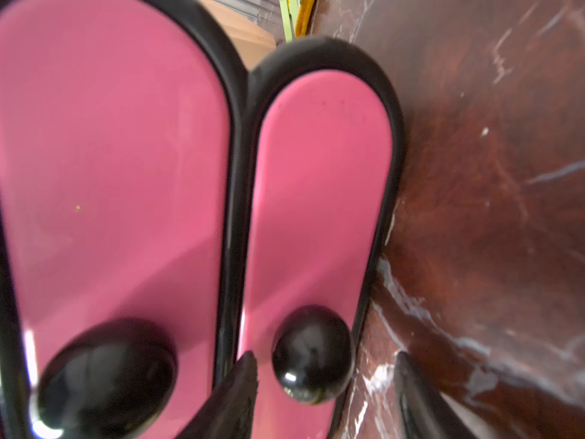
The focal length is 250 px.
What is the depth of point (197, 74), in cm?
6.4
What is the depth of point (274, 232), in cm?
8.3
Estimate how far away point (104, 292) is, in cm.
7.2
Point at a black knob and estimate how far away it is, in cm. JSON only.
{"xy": [312, 346], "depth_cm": 8.3}
